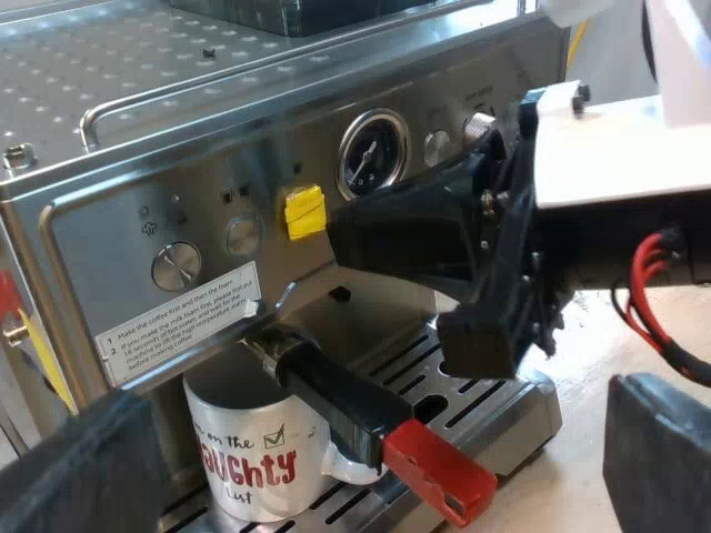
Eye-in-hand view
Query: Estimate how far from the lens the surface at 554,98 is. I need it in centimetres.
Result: Roughly 22.9 cm from the viewpoint.
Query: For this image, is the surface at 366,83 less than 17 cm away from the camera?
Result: No.
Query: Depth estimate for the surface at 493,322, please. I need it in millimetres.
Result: Looks like 189 mm.
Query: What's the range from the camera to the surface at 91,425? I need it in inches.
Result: It's roughly 4.0 in from the lens.
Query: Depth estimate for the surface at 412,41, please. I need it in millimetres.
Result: About 318 mm.
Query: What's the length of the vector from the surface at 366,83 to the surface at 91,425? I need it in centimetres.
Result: Looks like 22.6 cm.
